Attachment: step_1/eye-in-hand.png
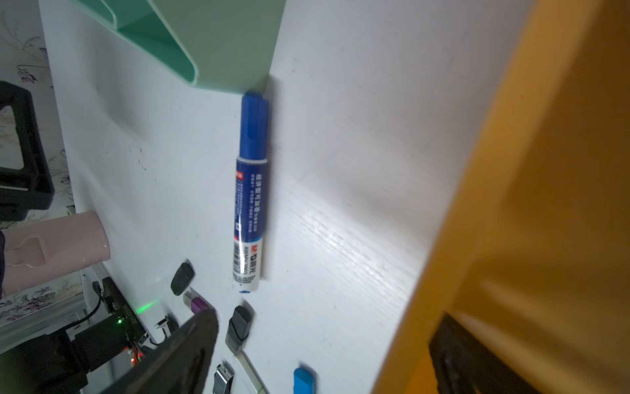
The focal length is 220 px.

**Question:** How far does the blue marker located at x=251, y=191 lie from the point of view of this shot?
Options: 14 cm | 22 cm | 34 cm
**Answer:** 14 cm

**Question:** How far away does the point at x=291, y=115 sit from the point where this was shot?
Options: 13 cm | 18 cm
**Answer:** 13 cm

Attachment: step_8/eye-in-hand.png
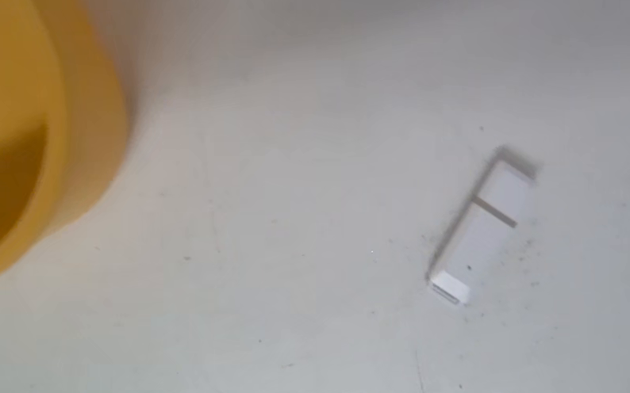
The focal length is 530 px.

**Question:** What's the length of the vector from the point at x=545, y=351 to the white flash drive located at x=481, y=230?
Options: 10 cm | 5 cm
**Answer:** 5 cm

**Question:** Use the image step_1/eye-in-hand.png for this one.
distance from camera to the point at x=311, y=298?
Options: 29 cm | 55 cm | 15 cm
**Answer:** 15 cm

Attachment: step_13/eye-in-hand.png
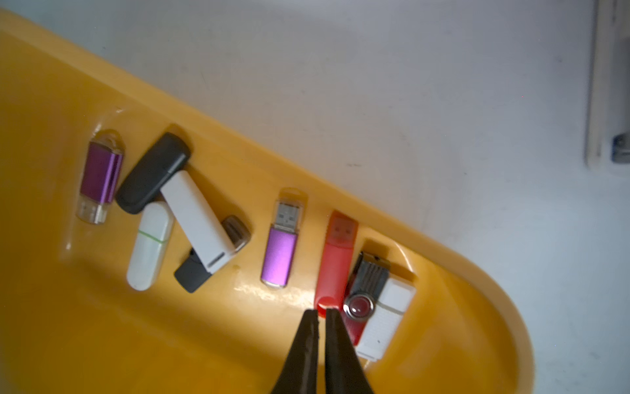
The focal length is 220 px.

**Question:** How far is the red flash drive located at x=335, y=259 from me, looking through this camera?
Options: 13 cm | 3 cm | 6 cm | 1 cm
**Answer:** 13 cm

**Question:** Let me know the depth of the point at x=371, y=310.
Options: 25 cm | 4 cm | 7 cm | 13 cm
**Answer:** 13 cm

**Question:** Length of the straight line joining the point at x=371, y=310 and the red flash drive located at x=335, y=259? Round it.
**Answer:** 4 cm

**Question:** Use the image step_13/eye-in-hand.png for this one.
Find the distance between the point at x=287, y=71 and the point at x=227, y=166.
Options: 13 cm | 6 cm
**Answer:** 6 cm

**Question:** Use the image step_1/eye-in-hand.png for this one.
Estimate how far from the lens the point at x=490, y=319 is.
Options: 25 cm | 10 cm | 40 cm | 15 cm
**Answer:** 10 cm

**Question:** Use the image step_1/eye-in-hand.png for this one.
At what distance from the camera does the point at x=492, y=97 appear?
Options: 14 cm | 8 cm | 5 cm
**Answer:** 8 cm

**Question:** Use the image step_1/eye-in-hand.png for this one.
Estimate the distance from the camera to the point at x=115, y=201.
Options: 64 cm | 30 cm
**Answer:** 30 cm

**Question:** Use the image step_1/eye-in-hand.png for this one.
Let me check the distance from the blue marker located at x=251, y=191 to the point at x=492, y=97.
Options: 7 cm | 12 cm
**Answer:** 12 cm

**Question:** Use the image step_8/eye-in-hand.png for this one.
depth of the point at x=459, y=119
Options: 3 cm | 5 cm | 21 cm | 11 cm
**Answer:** 21 cm

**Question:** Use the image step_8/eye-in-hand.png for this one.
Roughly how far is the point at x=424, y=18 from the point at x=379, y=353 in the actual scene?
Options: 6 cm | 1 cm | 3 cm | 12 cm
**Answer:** 12 cm

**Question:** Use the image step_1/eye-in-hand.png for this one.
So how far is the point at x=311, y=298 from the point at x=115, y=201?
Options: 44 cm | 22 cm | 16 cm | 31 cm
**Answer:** 31 cm

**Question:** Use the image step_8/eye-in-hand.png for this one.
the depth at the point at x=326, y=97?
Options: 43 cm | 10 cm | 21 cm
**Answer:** 21 cm

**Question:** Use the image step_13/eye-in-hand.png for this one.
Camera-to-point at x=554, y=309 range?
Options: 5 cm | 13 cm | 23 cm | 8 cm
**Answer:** 13 cm

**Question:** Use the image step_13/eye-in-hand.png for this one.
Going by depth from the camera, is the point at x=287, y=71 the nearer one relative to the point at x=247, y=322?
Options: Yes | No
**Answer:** Yes

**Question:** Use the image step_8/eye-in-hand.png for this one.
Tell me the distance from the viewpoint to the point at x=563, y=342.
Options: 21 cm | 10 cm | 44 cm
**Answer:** 21 cm

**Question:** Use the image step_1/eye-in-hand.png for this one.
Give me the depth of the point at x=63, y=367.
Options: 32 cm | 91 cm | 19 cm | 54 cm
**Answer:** 32 cm

